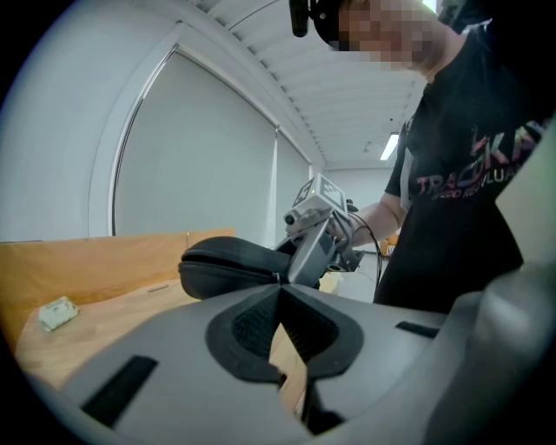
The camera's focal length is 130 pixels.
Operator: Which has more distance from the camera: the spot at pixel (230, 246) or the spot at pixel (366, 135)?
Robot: spot at pixel (366, 135)
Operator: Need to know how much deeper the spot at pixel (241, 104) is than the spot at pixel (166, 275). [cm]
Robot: 72.4
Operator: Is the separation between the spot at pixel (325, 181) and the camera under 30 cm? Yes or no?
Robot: Yes
